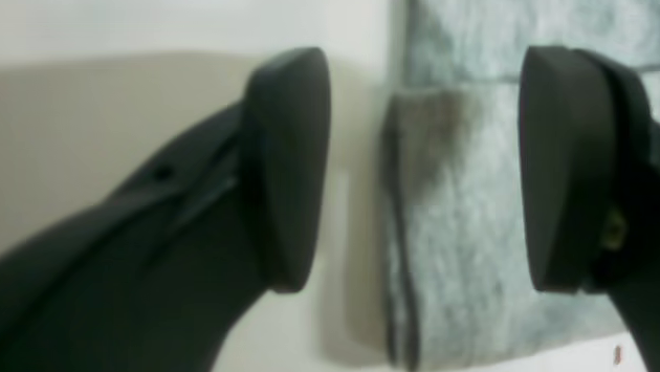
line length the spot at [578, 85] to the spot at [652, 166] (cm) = 1.7
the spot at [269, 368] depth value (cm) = 13.4
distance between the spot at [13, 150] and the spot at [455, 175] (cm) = 9.0
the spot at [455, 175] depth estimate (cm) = 13.3
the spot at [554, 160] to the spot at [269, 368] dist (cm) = 8.0
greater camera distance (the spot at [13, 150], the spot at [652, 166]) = spot at [13, 150]
